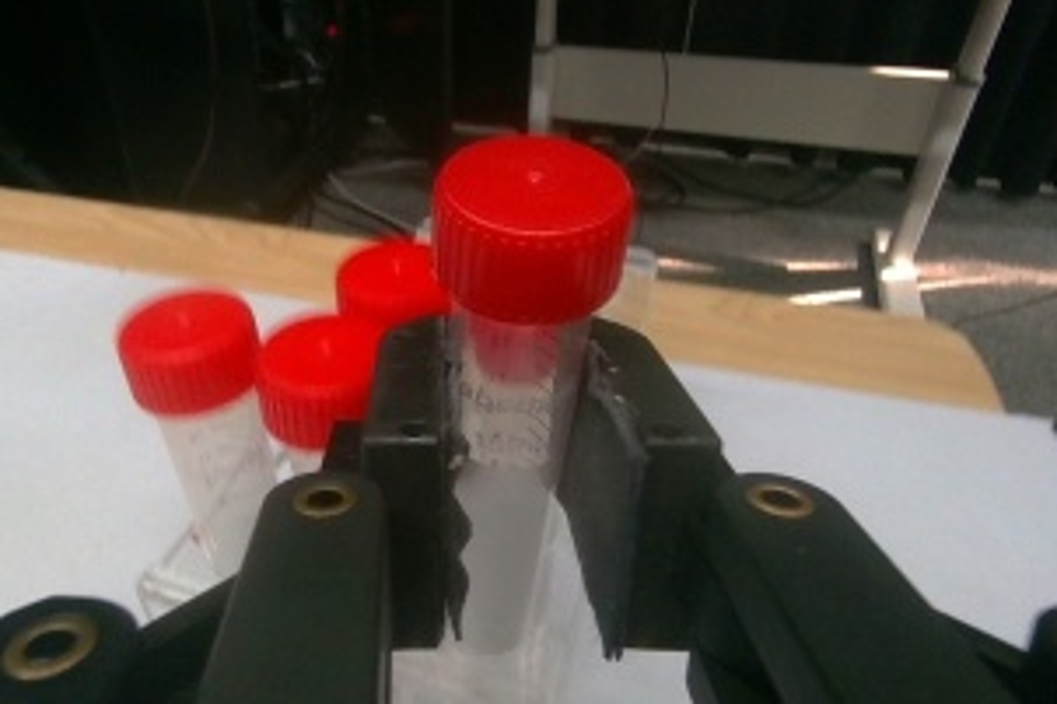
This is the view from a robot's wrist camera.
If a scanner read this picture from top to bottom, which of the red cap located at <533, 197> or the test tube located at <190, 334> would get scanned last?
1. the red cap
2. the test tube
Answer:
2. the test tube
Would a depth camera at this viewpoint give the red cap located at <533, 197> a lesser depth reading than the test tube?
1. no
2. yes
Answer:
2. yes
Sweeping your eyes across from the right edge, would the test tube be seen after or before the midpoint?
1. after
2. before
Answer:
1. after
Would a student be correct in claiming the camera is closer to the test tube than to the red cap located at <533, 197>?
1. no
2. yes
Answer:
1. no
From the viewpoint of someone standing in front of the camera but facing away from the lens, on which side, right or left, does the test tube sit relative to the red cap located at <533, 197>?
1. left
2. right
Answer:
1. left
